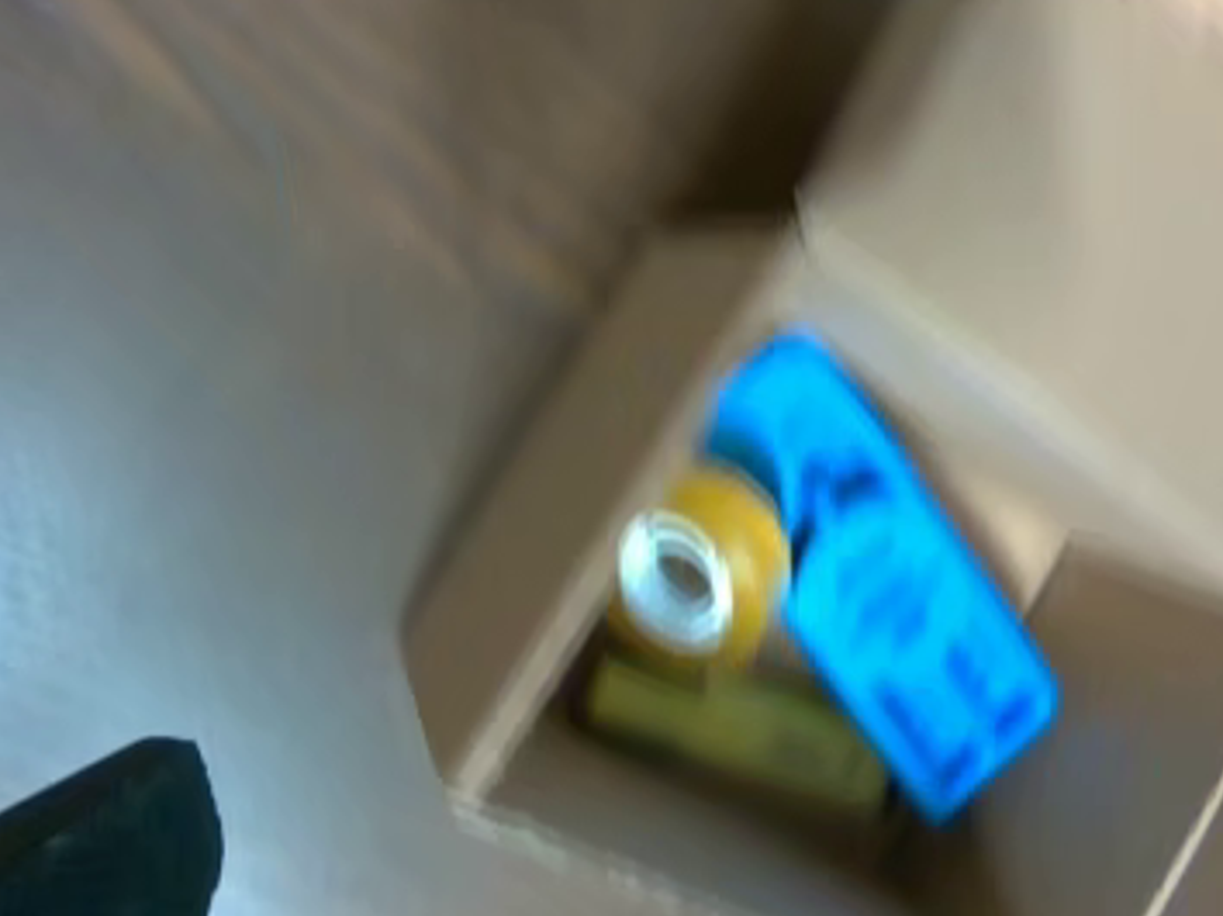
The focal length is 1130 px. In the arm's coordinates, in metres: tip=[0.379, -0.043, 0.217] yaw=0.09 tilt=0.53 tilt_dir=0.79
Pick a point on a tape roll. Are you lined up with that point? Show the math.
Tape roll: pixel (706, 540)
Going straight down, the gripper lands at: (377, 431)
Error right in the image ≈ 0.077 m
Error up in the image ≈ -0.026 m
Image right, in the arm's axes = (cos(yaw), sin(yaw)) = (cos(0.09), sin(0.09)) = (0.996, 0.090)
Image up, in the arm's axes = (-sin(yaw), cos(yaw)) = (-0.090, 0.996)
Move = error right × image right + error up × image up = 0.077 × (0.996, 0.090) + (-0.026) × (-0.090, 0.996) = (0.079, -0.019) m
New position = tip + move = (0.379, -0.043) + (0.079, -0.019) = (0.458, -0.062) m
Length of the move = √(0.079² + (-0.019)²) = 0.081 m
Lined up (within 0.02 m)? 0.081 ≥ 0.02, so no
